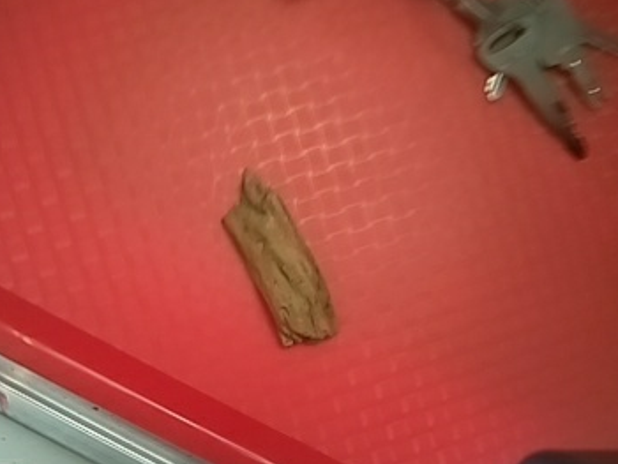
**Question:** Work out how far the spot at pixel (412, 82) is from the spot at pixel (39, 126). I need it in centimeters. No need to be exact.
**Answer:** approximately 14 cm

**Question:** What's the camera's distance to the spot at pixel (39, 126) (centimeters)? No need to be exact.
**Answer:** approximately 20 cm

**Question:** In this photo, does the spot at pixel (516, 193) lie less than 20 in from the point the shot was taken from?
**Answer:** yes

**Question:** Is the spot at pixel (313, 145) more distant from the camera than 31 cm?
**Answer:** no

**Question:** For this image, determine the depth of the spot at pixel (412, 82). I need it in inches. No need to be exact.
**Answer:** approximately 9 in

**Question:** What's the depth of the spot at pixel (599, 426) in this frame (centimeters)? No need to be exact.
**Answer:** approximately 22 cm

